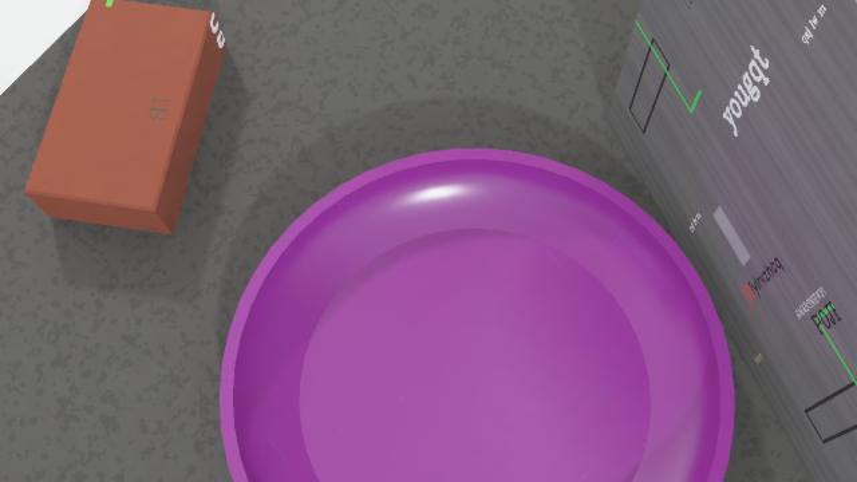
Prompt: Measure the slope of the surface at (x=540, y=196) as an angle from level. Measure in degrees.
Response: 43

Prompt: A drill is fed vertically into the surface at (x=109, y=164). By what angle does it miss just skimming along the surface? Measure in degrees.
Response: 90

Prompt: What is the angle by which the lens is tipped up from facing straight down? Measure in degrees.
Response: 21

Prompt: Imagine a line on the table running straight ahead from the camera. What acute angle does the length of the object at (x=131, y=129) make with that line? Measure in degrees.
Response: 14

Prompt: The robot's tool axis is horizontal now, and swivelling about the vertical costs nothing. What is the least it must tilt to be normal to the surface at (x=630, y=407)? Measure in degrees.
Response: 90

